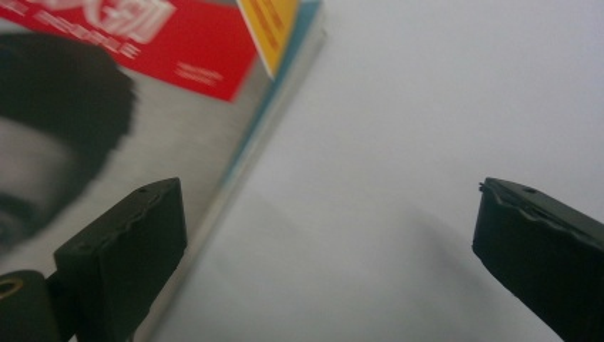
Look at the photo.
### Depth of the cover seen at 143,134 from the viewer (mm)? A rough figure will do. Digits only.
128

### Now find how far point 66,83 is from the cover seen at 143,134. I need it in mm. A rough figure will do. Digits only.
44

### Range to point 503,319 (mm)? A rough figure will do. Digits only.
102

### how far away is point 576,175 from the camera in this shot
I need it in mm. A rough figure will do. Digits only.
124

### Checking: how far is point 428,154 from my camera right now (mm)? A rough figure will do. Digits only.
128

